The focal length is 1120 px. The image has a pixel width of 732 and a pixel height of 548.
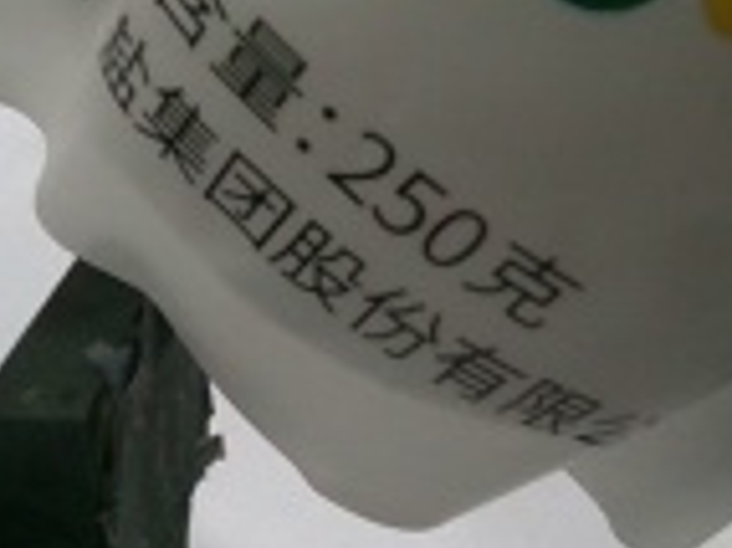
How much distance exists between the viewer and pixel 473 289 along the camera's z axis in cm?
6.6

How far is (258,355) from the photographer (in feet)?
0.251

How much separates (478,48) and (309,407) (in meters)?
0.031

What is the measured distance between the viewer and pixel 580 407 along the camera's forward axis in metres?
0.071

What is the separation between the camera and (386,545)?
0.165 meters

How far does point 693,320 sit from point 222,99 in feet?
0.100

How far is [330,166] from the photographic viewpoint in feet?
0.210

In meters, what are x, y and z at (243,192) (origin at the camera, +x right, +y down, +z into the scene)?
(-0.008, -0.005, 0.069)

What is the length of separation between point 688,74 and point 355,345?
0.029 m

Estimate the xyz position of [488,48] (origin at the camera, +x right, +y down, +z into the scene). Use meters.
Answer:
(0.006, -0.011, 0.056)

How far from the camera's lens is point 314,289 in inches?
2.76

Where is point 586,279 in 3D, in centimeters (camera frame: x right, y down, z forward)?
(1.3, 0.0, 6.4)

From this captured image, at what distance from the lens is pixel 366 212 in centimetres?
6.5

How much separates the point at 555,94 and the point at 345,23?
0.46 inches

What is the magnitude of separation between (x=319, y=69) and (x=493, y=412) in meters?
0.026

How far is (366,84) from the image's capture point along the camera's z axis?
0.196 feet

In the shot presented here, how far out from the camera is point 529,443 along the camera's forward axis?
0.075 m
